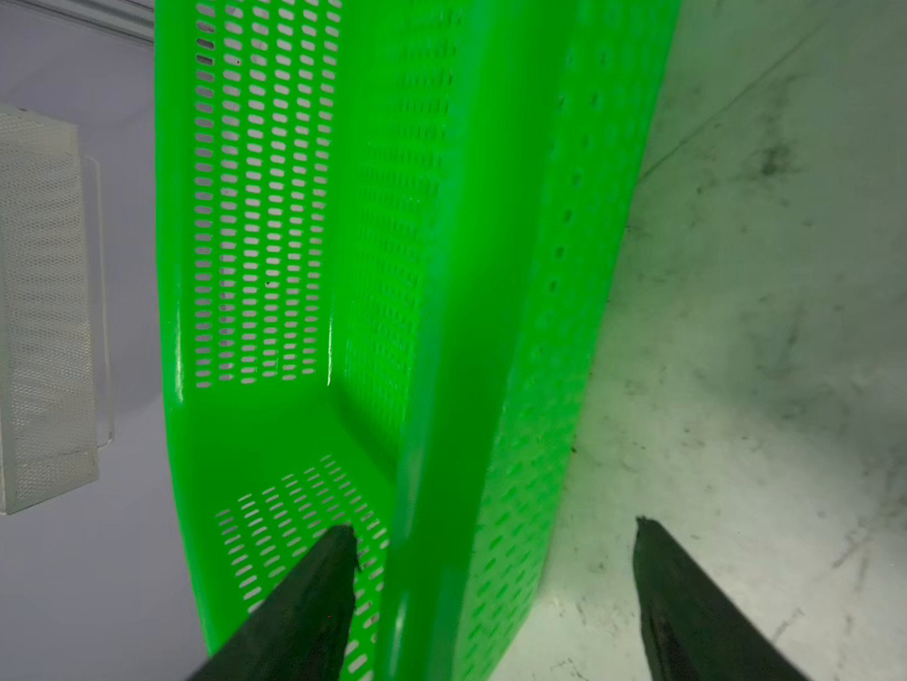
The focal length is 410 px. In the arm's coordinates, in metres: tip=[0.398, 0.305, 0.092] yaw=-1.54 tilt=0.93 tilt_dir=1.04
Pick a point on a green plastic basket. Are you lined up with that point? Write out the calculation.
Green plastic basket: pixel (403, 106)
Going straight down, the gripper lands at: (636, 461)
Error right in the image ≈ -0.121 m
Error up in the image ≈ 0.145 m
Image right, in the arm's axes = (cos(yaw), sin(yaw)) = (cos(-1.54), sin(-1.54)) = (0.031, -1.000)
Image up, in the arm's axes = (-sin(yaw), cos(yaw)) = (1.000, 0.031)
Move = error right × image right + error up × image up = -0.121 × (0.031, -1.000) + 0.145 × (1.000, 0.031) = (0.141, 0.125) m
Target = tip + move = (0.398, 0.305) + (0.141, 0.125) = (0.539, 0.430) m
Length of the move = √(0.141² + 0.125²) = 0.188 m
Lined up (within 0.02 m)? 0.188 ≥ 0.02, so no
